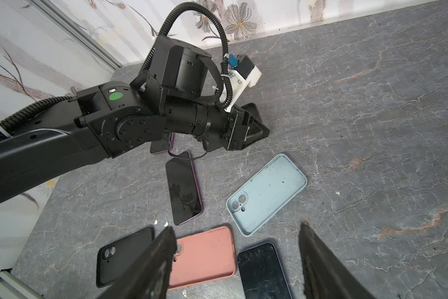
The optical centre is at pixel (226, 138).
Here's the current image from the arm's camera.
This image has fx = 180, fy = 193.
How many millimetres is the purple-edged phone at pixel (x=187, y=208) from the camera along each axis? The axes are x right, y down, z forward; give signed x, y, z. (-101, 147, 379)
